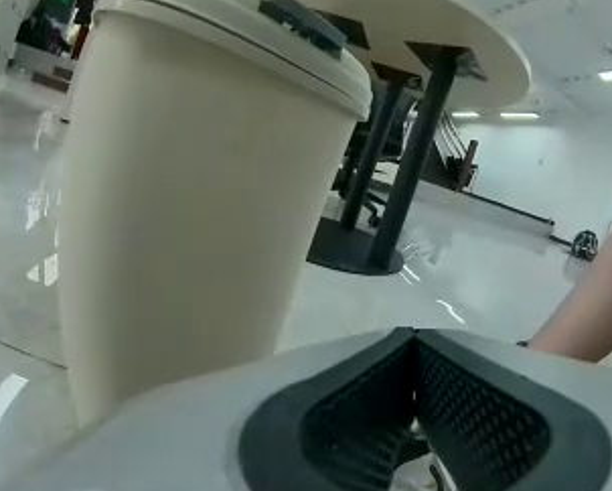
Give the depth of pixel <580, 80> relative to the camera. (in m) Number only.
3.07
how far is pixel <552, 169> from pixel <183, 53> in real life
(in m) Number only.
6.31
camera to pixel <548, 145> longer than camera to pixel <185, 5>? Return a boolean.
true
